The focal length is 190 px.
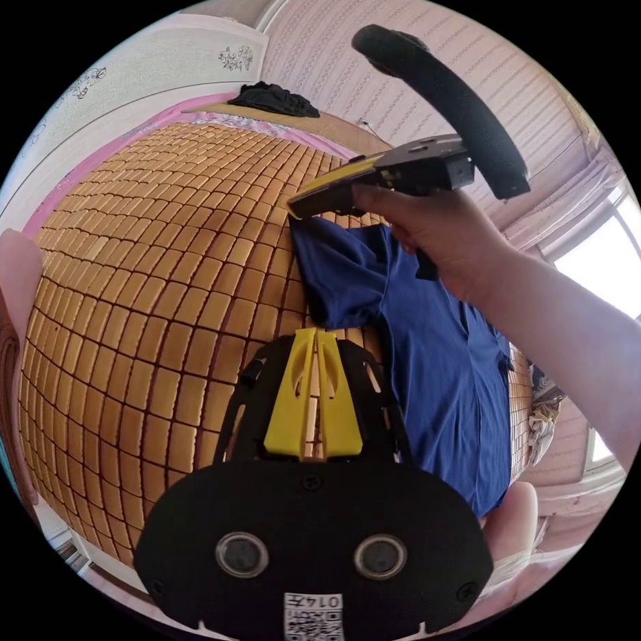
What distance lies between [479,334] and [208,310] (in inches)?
18.90

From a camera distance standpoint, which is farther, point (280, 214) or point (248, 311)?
point (280, 214)

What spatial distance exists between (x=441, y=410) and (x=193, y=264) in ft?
1.111

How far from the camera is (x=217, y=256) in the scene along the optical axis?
7.09 inches

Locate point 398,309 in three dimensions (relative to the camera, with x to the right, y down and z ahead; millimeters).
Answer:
(103, -15, 245)

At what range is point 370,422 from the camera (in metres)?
0.066

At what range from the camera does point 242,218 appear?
0.696 feet

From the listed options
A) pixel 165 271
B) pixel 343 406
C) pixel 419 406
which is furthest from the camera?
pixel 419 406

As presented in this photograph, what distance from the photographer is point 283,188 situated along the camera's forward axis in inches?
10.61

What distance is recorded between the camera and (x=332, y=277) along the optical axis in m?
0.215

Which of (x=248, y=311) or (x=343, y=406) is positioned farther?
(x=248, y=311)

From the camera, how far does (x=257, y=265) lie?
0.194m

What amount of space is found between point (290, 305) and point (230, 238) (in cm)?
10.5

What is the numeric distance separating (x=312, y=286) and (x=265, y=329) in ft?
0.217

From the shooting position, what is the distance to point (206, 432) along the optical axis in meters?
0.118

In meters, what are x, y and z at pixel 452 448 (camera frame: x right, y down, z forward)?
(0.186, 0.176, 0.196)

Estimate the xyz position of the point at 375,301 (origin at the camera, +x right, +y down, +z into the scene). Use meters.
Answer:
(0.062, -0.022, 0.216)

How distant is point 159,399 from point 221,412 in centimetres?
5.3

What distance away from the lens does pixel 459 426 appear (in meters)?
0.215

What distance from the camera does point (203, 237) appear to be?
0.182 m

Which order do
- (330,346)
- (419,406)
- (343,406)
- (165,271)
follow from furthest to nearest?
(419,406)
(165,271)
(330,346)
(343,406)

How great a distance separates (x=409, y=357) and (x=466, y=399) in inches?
5.94

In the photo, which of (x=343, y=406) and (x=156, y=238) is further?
(x=156, y=238)
